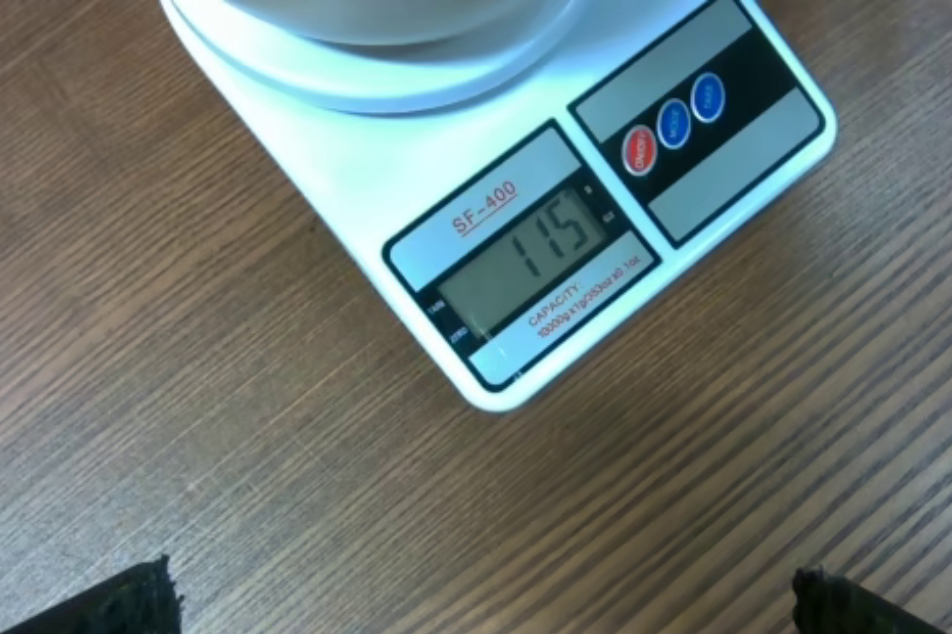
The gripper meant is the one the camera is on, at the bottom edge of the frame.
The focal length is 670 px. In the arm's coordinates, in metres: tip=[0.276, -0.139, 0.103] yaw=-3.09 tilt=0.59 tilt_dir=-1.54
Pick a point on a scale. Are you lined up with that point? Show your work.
Scale: at (530, 160)
Going straight down, the gripper lands at: (494, 524)
Offset right in the picture ≈ 0.009 m
Offset up in the picture ≈ 0.110 m
Picture right, in the arm's axes = (cos(yaw), sin(yaw)) = (cos(-3.09), sin(-3.09)) = (-0.999, -0.052)
Picture up, in the arm's axes = (-sin(yaw), cos(yaw)) = (0.052, -0.999)
Move = offset right · picture right + offset up · picture up = 0.009 · (-0.999, -0.052) + 0.110 · (0.052, -0.999) = (-0.003, -0.110) m
Target = tip + move = (0.276, -0.139) + (-0.003, -0.110) = (0.273, -0.249) m
Distance to move = √((-0.003)² + (-0.110)²) = 0.110 m
Lined up (within 0.02 m)? 0.110 ≥ 0.02, so no
